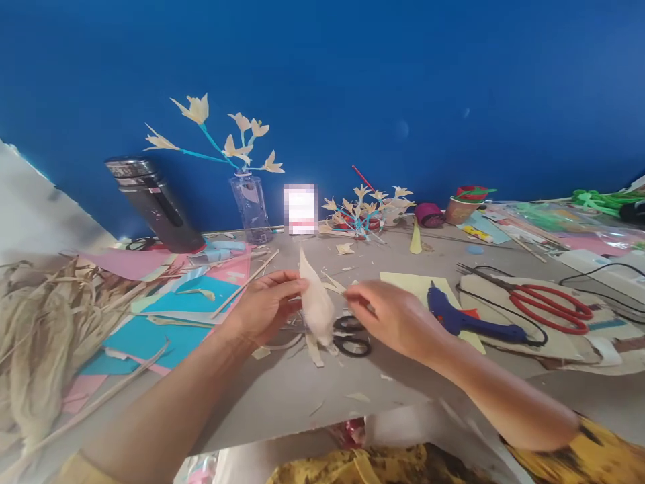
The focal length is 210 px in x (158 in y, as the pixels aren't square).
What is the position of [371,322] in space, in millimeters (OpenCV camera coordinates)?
(57, 126, 256)

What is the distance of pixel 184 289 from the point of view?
14.31 inches

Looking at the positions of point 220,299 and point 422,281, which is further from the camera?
point 422,281

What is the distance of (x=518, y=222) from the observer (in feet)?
2.099

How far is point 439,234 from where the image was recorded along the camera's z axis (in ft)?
1.924

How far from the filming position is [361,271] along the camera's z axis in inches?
17.76

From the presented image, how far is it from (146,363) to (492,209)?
94.6 cm

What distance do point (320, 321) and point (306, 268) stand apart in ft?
0.298

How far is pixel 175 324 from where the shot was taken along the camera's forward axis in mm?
313

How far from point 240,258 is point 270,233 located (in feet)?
0.402

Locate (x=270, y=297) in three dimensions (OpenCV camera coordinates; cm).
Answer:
(-5.8, 8.1, 23.0)

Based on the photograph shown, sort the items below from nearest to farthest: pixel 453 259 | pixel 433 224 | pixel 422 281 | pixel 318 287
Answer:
pixel 318 287 < pixel 422 281 < pixel 453 259 < pixel 433 224

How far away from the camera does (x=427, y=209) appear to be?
0.604 metres

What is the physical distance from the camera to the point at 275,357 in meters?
0.295

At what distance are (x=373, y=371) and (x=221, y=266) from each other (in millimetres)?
358

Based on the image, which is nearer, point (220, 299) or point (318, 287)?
point (318, 287)

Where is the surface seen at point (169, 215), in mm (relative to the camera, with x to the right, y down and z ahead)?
(-298, -68, 389)

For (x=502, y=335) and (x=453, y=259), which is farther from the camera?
(x=453, y=259)

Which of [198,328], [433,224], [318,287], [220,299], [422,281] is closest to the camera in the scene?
[318,287]

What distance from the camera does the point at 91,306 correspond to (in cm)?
29.9

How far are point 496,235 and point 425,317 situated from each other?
1.652ft

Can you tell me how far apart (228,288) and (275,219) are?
0.733ft

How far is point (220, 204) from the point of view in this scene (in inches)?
19.19
